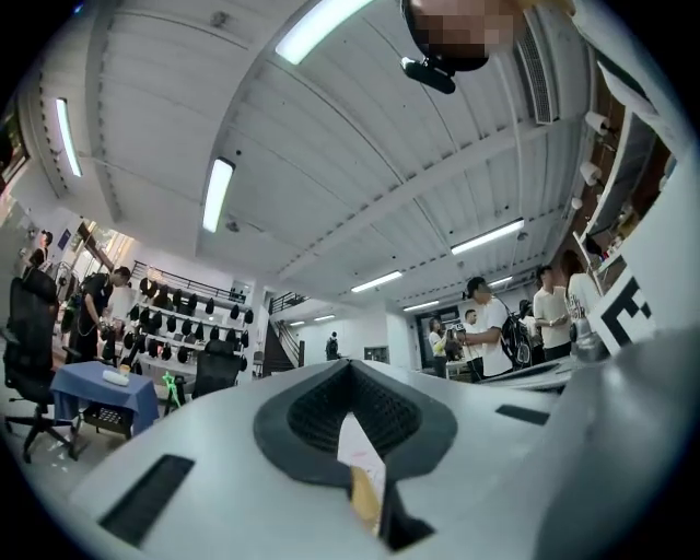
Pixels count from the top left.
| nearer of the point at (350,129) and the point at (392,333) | the point at (350,129) |
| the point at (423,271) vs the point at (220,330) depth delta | 139 cm |
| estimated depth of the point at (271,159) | 149 cm |
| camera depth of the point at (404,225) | 253 cm |
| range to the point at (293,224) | 248 cm |
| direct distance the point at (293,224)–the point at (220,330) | 228 cm |
